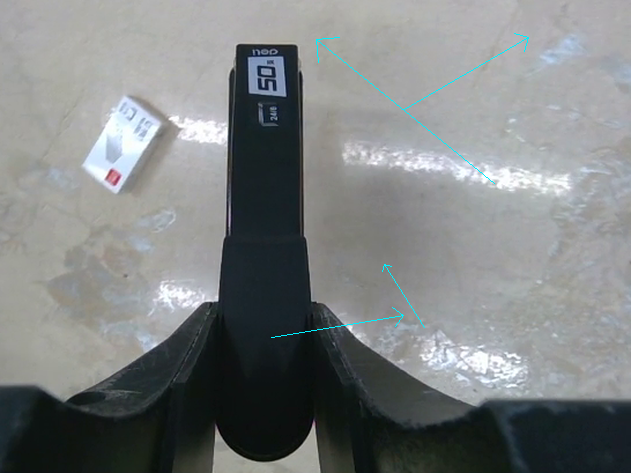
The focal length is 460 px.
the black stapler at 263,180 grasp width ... 0.025 metres.
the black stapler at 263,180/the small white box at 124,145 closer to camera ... The black stapler.
